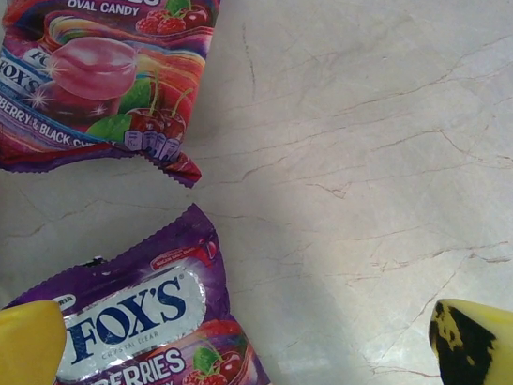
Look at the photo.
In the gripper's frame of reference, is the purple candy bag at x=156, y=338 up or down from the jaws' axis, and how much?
85 mm down

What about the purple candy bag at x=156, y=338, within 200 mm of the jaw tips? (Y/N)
Y

